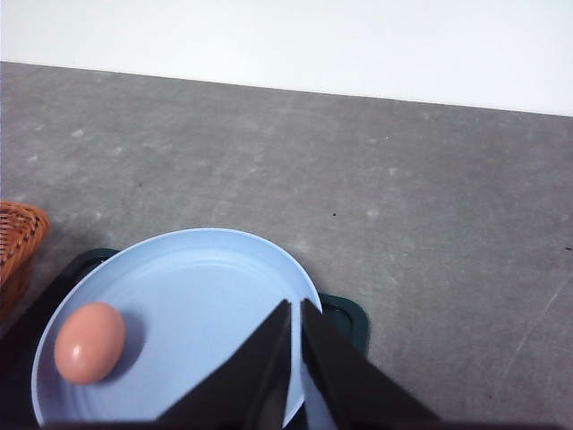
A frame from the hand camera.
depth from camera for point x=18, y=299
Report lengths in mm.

342 millimetres

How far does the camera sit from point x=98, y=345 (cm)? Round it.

27 centimetres

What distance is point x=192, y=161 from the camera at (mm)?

500 millimetres

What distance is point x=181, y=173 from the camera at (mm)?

482 millimetres

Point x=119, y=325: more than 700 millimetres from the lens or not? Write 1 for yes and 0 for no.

0

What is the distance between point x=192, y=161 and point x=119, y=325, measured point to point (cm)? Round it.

26 centimetres

